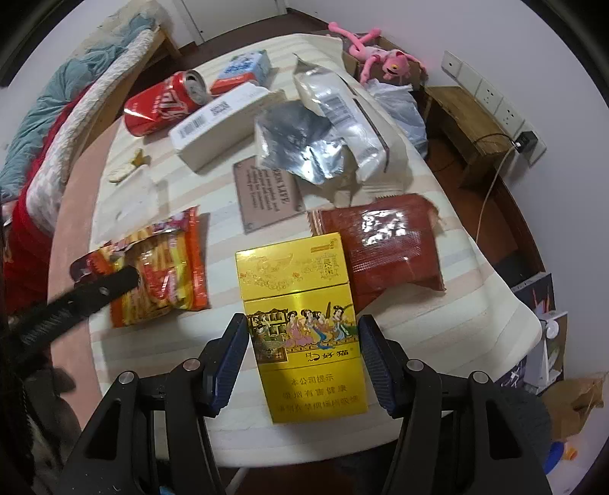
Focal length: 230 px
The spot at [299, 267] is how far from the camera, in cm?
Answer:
11.3 centimeters.
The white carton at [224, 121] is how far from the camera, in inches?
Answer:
6.8 inches.
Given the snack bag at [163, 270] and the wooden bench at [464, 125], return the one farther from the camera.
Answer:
The wooden bench.
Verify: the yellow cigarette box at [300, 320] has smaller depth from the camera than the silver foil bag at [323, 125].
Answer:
Yes.
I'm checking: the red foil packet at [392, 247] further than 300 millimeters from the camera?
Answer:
No.
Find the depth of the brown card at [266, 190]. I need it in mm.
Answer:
181 millimeters.
